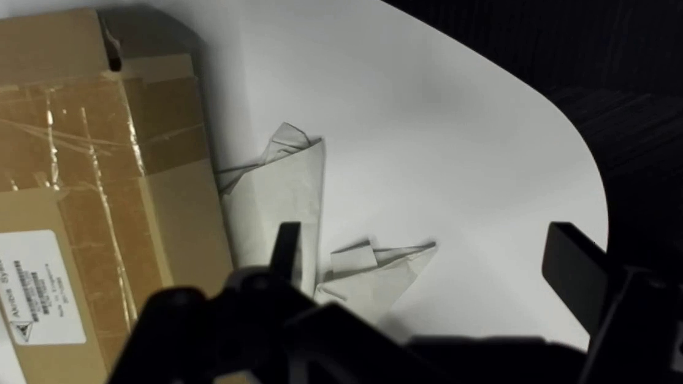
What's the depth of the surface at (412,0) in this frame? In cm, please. 102.3 cm.
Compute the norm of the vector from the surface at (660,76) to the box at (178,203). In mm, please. 1254 mm.
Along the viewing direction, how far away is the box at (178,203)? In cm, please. 25.4 cm.
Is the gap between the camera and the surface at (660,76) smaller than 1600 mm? Yes.
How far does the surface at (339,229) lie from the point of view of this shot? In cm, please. 32.8 cm.
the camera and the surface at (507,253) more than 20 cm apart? Yes.
